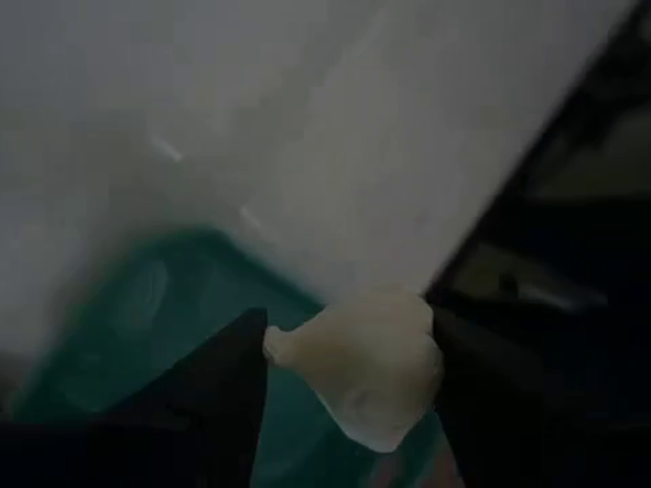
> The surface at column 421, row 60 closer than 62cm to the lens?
yes
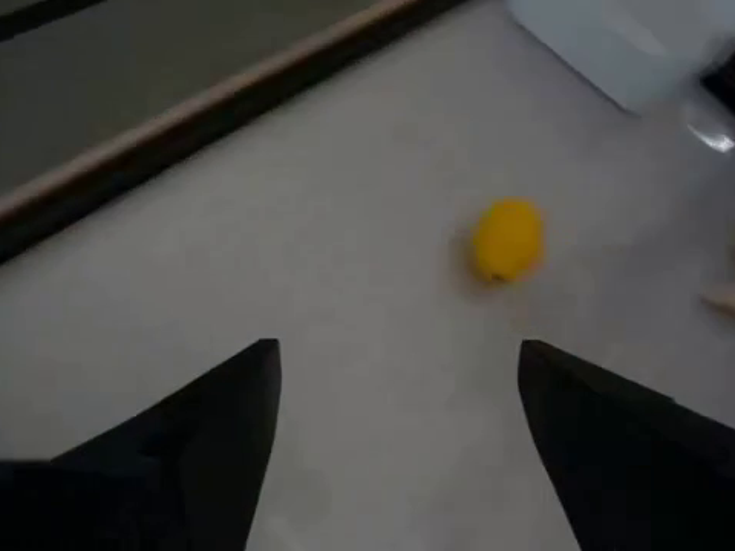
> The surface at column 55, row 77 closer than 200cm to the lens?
yes
